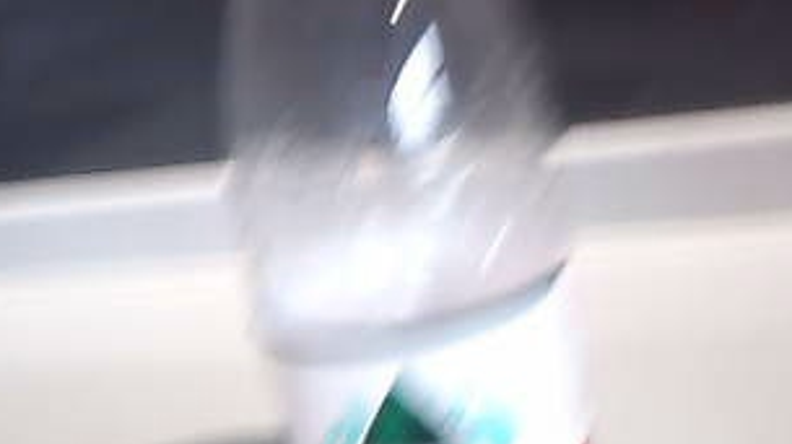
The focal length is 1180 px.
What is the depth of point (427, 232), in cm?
19.5
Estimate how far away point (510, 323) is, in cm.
20.1
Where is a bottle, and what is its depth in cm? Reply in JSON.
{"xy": [380, 71], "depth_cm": 19.0}
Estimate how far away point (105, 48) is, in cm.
68.7
